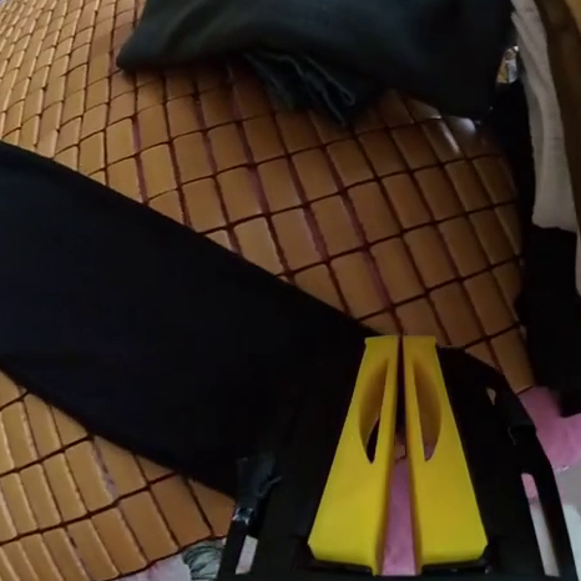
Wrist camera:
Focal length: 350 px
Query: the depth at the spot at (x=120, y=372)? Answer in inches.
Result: 8.1
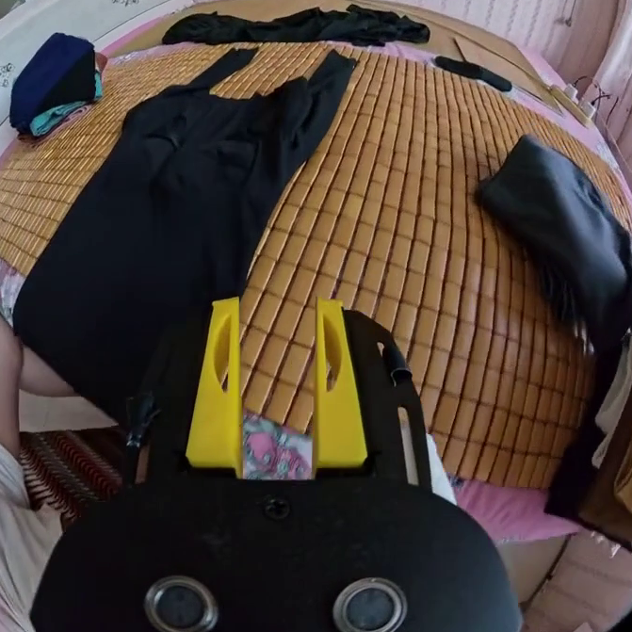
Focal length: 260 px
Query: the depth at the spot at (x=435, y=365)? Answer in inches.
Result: 11.3
